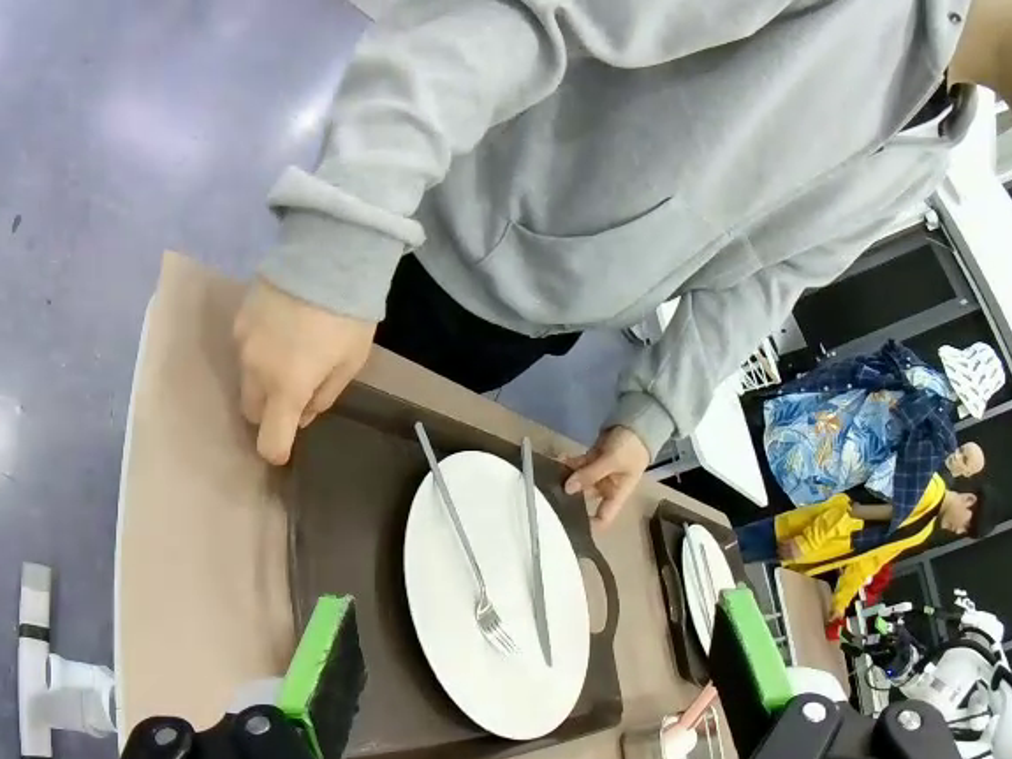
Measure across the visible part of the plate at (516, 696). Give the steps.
True size: about 25.3 cm
Edges: (461, 454), (532, 737)
Size in pixels = sqrt((532 - 461)^2 + (737 - 454)^2) = 292 px
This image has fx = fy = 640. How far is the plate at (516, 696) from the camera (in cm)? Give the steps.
Distance = focal length * true size / size in pixels = 640 * 25.3 / 292 = 55.5 cm
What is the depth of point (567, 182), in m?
0.505
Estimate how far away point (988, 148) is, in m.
3.339
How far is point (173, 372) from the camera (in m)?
0.365
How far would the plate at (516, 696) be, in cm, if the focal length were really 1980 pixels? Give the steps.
Distance = focal length * true size / size in pixels = 1980 * 25.3 / 292 = 171.6 cm
